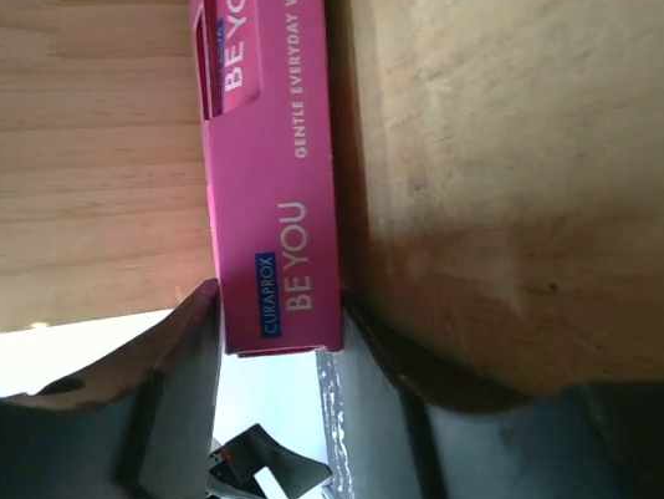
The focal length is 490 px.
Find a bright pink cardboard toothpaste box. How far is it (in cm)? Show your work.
Location: (256, 3)
Endpoints: (204, 142), (330, 135)
Size in the image = √((330 - 204)² + (142 - 135)²) = 126 px
Physical size ≈ 3.3 cm
Depth = focal length · physical size / size in the image = 490 · 3.3 / 126 = 12.8 cm
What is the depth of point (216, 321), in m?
0.14
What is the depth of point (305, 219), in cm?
12.6
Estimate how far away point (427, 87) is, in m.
0.10
